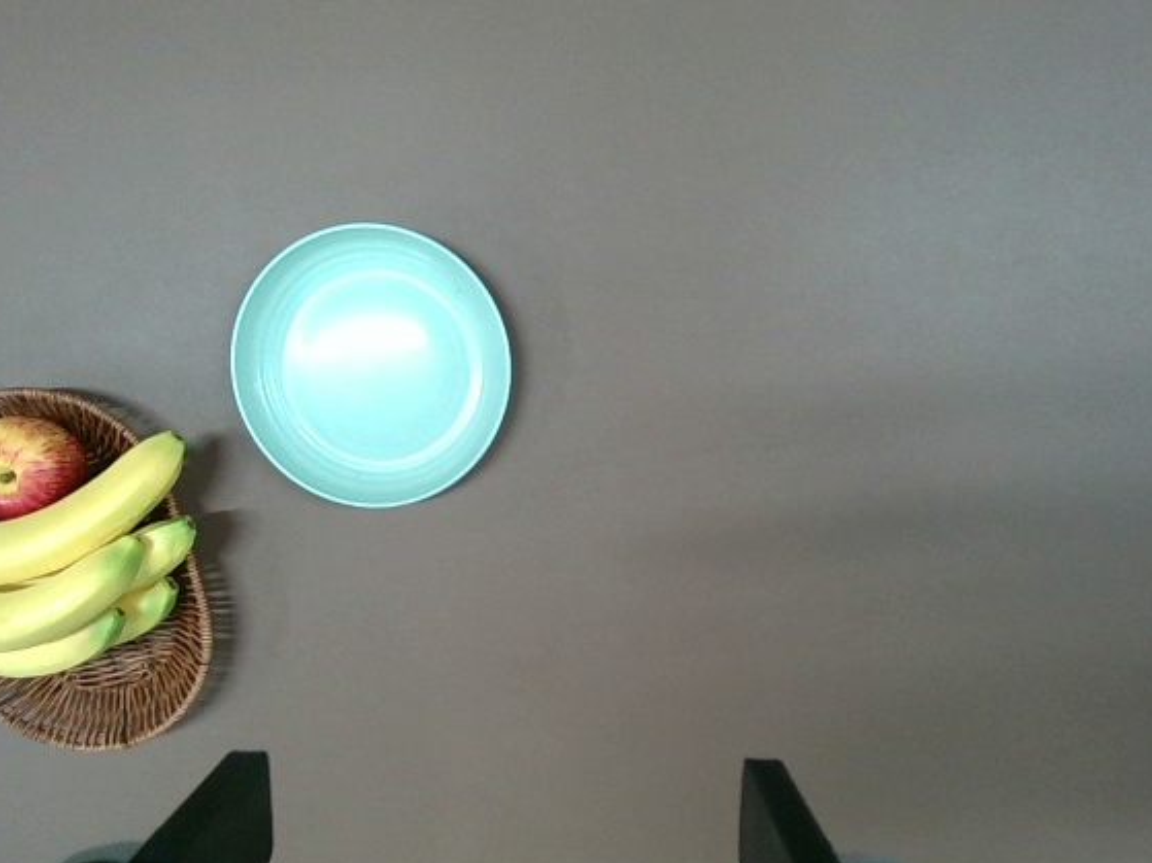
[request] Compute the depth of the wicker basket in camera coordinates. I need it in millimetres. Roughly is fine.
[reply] 622
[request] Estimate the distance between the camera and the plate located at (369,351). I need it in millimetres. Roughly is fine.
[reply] 579
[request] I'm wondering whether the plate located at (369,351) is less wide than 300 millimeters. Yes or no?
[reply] yes
